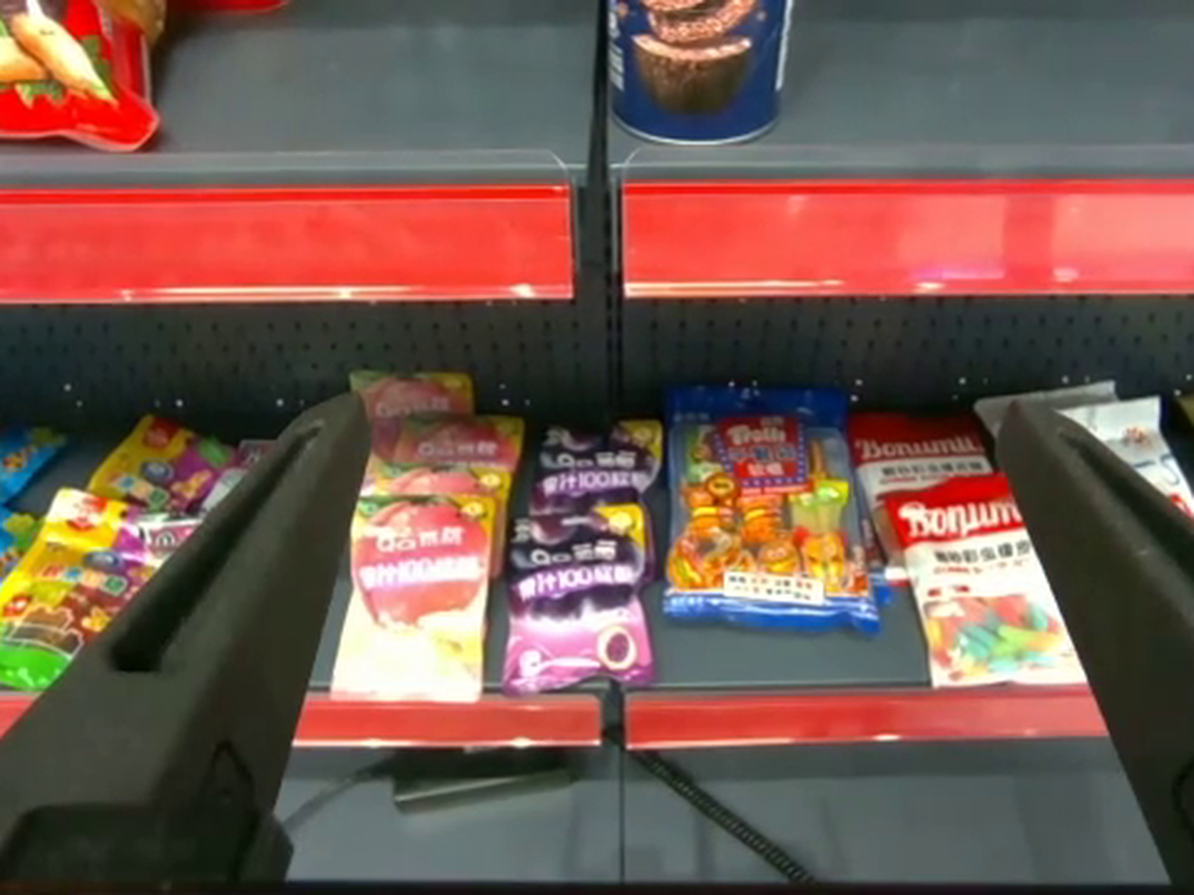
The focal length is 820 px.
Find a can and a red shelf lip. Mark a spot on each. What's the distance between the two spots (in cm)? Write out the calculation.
Can: at (697, 50), depth: about 27.5 cm
Red shelf lip: at (732, 237), depth: about 28.9 cm
Difference in the image plane: about 6.1 cm
Depth difference = 28.9 - 27.5 = 1.4 cm
Total distance = sqrt(difference in the image plane^2 + depth difference^2) = sqrt(6.1^2 + 1.4^2) = 6.3 cm
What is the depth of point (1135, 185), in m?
0.282
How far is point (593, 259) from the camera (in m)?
0.303
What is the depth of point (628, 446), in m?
0.724
